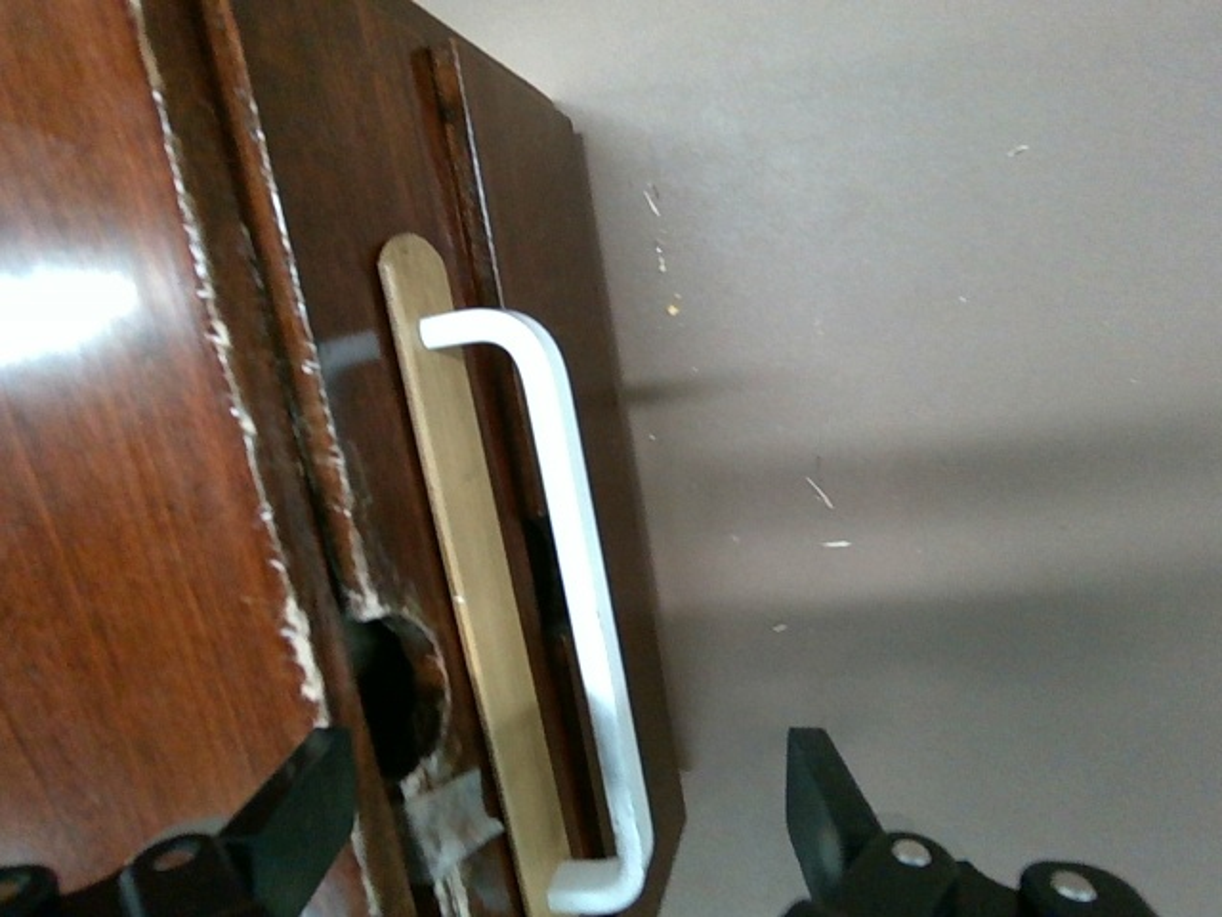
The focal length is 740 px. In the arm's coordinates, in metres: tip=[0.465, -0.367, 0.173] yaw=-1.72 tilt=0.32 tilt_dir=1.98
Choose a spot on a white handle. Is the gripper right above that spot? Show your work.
White handle: pixel (587, 887)
Going straight down, the gripper lands at: (600, 692)
Error right in the picture ≈ -0.004 m
Error up in the picture ≈ -0.061 m
Picture right, in the arm's axes = (cos(yaw), sin(yaw)) = (cos(-1.72), sin(-1.72)) = (-0.149, -0.989)
Picture up, in the arm's axes = (-sin(yaw), cos(yaw)) = (0.989, -0.149)
Move = error right · picture right + error up · picture up = -0.004 · (-0.149, -0.989) + (-0.061) · (0.989, -0.149) = (-0.060, 0.013) m
Goal = tip + move = (0.465, -0.367) + (-0.060, 0.013) = (0.405, -0.354) m
Distance to move = √((-0.060)² + 0.013²) = 0.061 m
Lined up (within 0.02 m)? 0.061 ≥ 0.02, so no
